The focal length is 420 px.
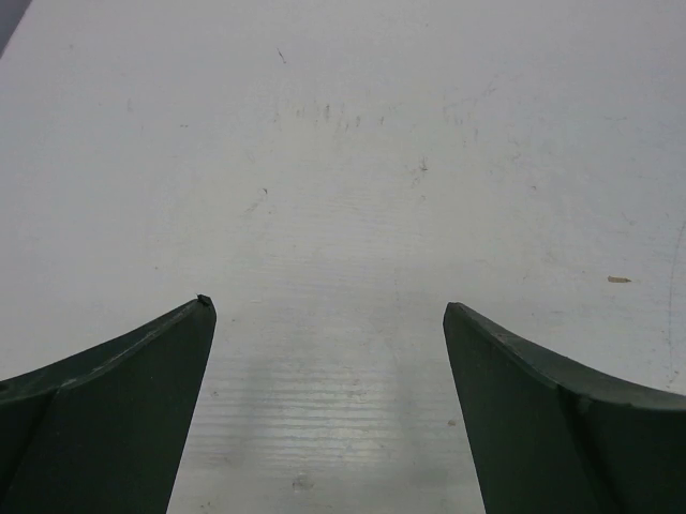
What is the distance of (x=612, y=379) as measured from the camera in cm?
8.1

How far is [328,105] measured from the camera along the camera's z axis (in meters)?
0.274

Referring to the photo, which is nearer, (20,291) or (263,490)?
(263,490)

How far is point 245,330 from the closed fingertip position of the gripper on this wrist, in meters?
0.073

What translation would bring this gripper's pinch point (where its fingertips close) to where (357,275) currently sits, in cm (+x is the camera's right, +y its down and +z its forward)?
(1.4, -1.0, 7.2)

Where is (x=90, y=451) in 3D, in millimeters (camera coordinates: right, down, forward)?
(-47, 36, 78)

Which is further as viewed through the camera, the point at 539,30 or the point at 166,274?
the point at 539,30

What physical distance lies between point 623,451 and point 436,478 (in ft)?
0.469

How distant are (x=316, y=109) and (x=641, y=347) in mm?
227

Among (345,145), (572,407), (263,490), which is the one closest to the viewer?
(572,407)

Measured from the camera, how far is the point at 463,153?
26.0 centimetres

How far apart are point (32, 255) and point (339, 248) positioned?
0.163 metres

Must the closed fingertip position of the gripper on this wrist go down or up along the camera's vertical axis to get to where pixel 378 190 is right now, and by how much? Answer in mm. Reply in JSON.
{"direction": "up", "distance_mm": 59}

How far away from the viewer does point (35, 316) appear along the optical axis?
0.207 metres

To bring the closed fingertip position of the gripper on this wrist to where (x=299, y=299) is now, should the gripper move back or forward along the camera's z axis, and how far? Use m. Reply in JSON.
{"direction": "forward", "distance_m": 0.066}

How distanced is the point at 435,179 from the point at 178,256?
15.3 cm

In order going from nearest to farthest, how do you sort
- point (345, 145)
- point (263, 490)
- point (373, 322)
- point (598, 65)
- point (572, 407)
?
1. point (572, 407)
2. point (263, 490)
3. point (373, 322)
4. point (345, 145)
5. point (598, 65)

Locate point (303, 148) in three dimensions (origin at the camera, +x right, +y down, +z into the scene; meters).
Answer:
(-0.023, -0.070, 0.258)

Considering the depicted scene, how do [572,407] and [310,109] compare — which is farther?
[310,109]

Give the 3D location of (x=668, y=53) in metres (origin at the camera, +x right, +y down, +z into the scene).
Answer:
(0.242, -0.154, 0.308)

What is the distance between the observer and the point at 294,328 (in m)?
0.208

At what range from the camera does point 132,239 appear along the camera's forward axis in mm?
228

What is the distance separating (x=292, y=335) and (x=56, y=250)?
137 mm

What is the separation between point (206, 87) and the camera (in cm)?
27.9

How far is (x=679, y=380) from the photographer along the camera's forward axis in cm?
20.2

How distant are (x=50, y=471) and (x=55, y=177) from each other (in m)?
0.229

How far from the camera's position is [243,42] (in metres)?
0.299
